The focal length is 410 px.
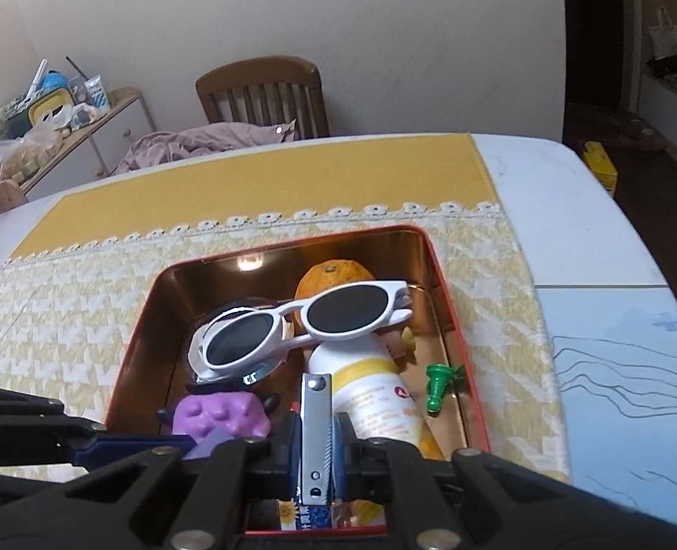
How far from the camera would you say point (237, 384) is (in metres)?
0.210

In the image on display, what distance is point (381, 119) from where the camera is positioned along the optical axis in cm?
118.6

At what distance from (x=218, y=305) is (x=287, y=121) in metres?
0.936

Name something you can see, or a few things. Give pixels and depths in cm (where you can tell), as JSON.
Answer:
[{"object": "yellow band", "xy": [358, 370]}, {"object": "silver nail clipper", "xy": [315, 435], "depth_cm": 10.8}, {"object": "wooden chair", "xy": [265, 91], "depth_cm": 110.6}]

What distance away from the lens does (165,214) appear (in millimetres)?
471

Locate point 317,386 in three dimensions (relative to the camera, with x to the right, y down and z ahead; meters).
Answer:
(-0.006, 0.032, 0.119)

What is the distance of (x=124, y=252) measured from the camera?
0.426 m

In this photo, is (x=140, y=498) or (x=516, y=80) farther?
(x=516, y=80)

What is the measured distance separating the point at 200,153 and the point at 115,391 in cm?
95.8

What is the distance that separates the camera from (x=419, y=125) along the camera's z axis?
118.1cm

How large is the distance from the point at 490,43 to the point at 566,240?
36.72 inches

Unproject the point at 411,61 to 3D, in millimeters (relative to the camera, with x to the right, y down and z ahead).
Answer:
(209, -605, 1055)

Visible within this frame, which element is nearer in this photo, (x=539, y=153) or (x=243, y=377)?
(x=243, y=377)

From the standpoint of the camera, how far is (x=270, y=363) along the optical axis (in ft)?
0.709

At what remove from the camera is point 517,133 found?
1150mm

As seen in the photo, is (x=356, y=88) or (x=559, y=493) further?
(x=356, y=88)

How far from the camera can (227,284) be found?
286 mm

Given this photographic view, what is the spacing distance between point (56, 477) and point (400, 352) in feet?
0.841
